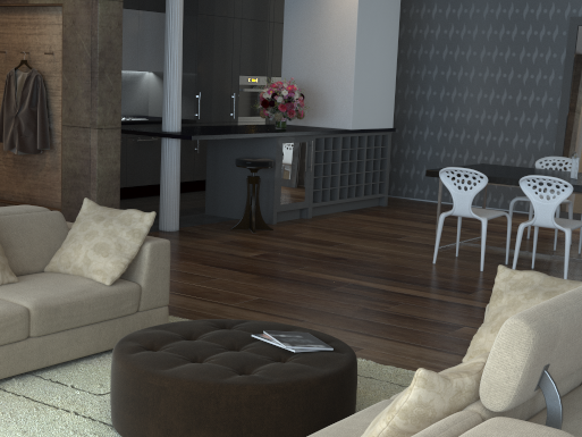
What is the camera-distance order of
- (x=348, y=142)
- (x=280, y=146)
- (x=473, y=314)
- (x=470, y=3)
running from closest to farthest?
(x=473, y=314) → (x=280, y=146) → (x=348, y=142) → (x=470, y=3)

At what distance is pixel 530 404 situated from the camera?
9.25 feet

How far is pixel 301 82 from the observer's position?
11.5 meters

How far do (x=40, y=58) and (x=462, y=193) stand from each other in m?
3.70

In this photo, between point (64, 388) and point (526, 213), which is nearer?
point (64, 388)

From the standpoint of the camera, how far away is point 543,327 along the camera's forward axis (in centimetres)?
255

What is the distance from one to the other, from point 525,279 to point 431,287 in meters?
3.27

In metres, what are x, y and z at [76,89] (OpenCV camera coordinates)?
(-1.73, -1.04, 8.11)

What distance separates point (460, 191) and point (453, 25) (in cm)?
465

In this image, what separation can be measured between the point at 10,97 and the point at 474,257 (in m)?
4.24

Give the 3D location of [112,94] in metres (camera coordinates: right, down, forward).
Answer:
(-1.44, -1.00, 8.13)

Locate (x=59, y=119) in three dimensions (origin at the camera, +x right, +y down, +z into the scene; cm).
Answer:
(-193, -82, 841)

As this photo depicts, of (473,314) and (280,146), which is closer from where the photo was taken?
(473,314)

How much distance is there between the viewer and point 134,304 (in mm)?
5376

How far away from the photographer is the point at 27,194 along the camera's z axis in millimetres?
8734

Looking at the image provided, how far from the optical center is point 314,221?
10.6 m

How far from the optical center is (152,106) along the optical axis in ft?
42.2

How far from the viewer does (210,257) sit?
27.2 ft

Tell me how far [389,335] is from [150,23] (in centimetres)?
727

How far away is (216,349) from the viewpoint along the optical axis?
427cm

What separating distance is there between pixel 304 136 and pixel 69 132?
9.97 ft

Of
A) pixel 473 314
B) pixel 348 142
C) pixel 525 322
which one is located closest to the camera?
pixel 525 322

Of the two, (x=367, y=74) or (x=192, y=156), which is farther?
(x=192, y=156)
